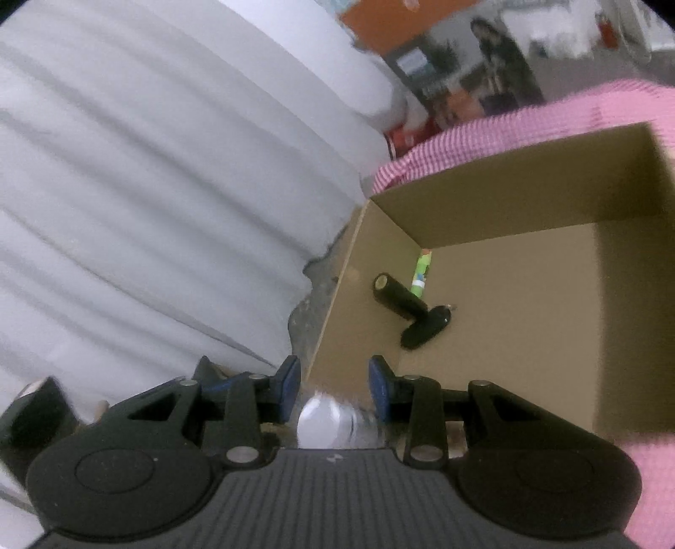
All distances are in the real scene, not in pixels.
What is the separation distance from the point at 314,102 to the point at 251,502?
1.445m

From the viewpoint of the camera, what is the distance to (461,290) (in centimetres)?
33.2

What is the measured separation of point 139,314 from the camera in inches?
36.44

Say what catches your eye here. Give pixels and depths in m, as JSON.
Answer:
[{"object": "green tube", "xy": [422, 270], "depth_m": 0.375}, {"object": "white curtain", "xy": [148, 190], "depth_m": 0.946}, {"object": "box", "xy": [506, 203], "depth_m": 0.269}]

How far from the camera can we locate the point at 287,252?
4.492 feet

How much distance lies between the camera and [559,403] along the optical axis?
7.96 inches

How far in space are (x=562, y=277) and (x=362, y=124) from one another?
4.128ft

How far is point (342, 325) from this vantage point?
304 mm

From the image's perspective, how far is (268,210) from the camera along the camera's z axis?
1.247 metres

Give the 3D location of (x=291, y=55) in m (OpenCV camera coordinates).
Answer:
(-0.187, -0.926, 1.009)

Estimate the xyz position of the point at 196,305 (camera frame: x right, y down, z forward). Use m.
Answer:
(-0.513, 0.066, 1.060)

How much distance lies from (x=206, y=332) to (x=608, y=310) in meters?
1.135

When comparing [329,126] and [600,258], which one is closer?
[600,258]

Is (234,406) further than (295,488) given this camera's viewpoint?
Yes

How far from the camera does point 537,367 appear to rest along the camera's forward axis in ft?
0.763

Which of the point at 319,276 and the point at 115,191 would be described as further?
the point at 319,276

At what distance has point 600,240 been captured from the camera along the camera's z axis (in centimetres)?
22.4

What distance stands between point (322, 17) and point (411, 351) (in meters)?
1.630
